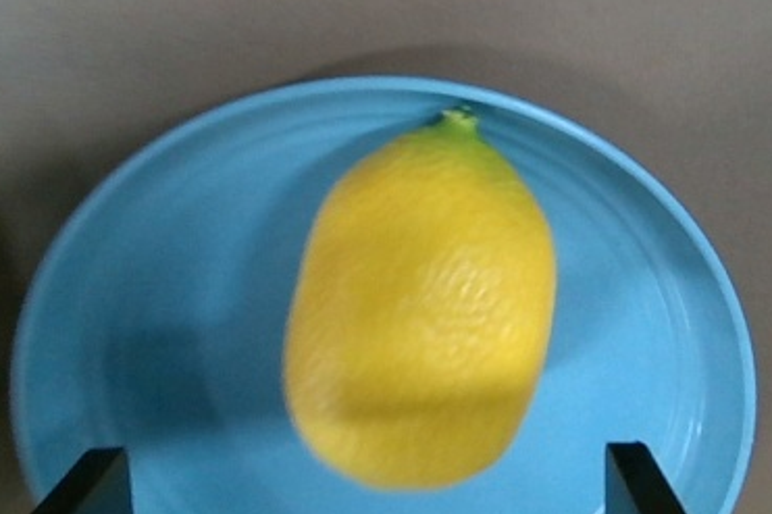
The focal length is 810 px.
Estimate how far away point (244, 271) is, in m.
0.22
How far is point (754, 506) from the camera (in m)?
0.25
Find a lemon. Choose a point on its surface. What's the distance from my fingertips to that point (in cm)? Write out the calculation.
Where the fingertips would meet: at (370, 456), depth: about 16.4 cm
Lemon: at (421, 300), depth: about 16.5 cm
Ahead = object depth - fingertip depth = 16.5 - 16.4 = 0.1 cm
Right of the fingertips: about 1.0 cm
Down from the fingertips: about -3.2 cm
Total distance = sqrt(ahead^2 + right^2 + down^2) = sqrt(0.1^2 + 1.0^2 + (-3.2)^2) = 3.4 cm
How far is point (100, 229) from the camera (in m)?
0.20
